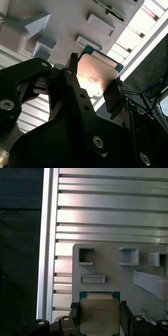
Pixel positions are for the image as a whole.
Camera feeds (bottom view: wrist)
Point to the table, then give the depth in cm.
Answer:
[120, 216], 33.0 cm

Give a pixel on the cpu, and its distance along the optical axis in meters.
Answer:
(99, 312), 0.147 meters

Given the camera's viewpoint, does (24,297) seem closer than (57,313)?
No

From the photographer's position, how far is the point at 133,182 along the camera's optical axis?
33.2 centimetres

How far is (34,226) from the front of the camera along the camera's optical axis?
1222mm

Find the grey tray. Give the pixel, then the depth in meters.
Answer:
(120, 280), 0.315 meters

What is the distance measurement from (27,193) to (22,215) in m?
0.197

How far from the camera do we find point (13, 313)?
118.1 centimetres

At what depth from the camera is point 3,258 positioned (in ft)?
3.997

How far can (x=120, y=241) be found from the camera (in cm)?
32.6

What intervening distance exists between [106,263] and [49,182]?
0.239m

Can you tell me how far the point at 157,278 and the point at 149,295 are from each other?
137 millimetres

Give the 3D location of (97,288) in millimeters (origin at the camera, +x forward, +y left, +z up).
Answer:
(316, -32, -82)

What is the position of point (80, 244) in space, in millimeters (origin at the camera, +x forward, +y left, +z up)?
(327, 9, 18)

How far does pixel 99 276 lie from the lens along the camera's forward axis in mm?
305

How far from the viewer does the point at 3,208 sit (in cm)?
104.4

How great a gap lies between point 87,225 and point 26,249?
1.013 m

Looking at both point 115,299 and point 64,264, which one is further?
point 64,264

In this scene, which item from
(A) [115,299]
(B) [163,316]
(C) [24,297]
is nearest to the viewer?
(A) [115,299]

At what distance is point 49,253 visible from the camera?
1.097 feet
